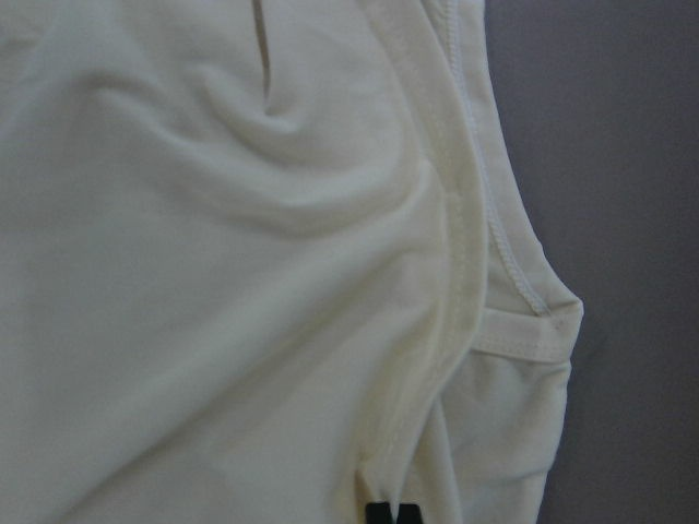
The camera is separated from the point at (230, 462) by 170 millimeters.
Seen from the camera, the point at (307, 333) lies at a depth of 182 millimeters.
The point at (179, 365) lies at a distance from the point at (269, 132) of about 89 millimeters.
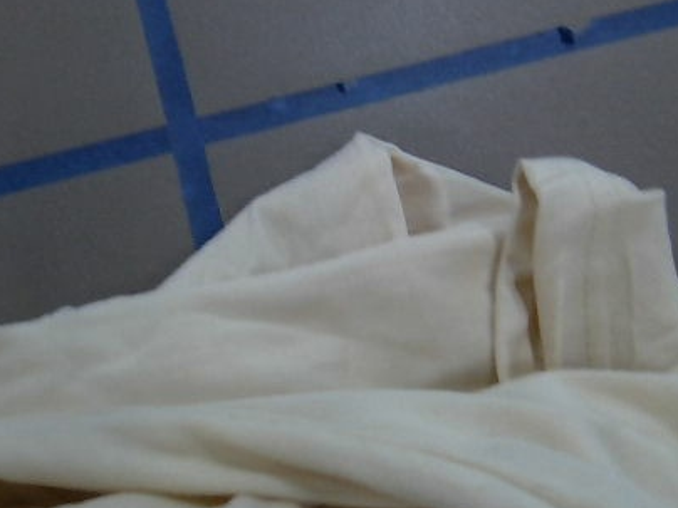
The camera is separated from the point at (406, 79) by 255 millimeters.
Seen from the camera, the point at (490, 232) lies at a depth of 218 millimeters.
The point at (653, 341) lies at a distance from the point at (490, 232) of about 52 millimeters.
